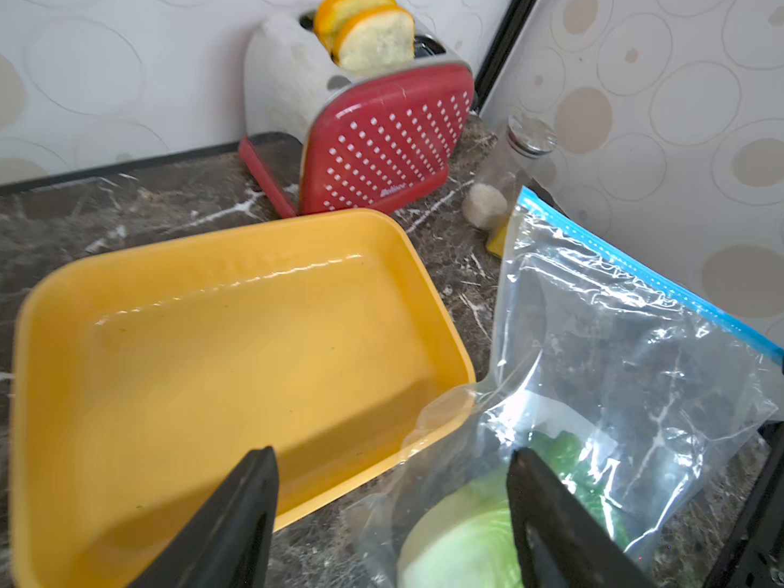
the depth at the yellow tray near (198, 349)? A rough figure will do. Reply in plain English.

Measured from the camera, the yellow tray near (198, 349) is 366 millimeters away.

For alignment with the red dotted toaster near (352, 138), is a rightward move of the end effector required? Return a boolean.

false

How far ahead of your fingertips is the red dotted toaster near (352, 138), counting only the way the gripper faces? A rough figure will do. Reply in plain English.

The approach-axis offset between the TCP and the red dotted toaster near (352, 138) is 321 millimeters.

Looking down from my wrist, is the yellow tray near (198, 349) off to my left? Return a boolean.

true

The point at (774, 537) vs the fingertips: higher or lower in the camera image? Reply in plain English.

The point at (774, 537) is lower in the camera image.

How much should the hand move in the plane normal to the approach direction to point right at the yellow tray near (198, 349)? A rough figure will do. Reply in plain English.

The in-plane displacement from the gripper axis to the yellow tray near (198, 349) amounts to 194 millimeters to the left and 149 millimeters down.

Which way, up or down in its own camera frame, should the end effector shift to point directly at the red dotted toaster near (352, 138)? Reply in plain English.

To point right at the red dotted toaster near (352, 138), the image-frame shift for the gripper is up.

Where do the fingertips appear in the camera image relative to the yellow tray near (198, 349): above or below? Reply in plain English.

In the camera image, the fingertips are below the yellow tray near (198, 349).

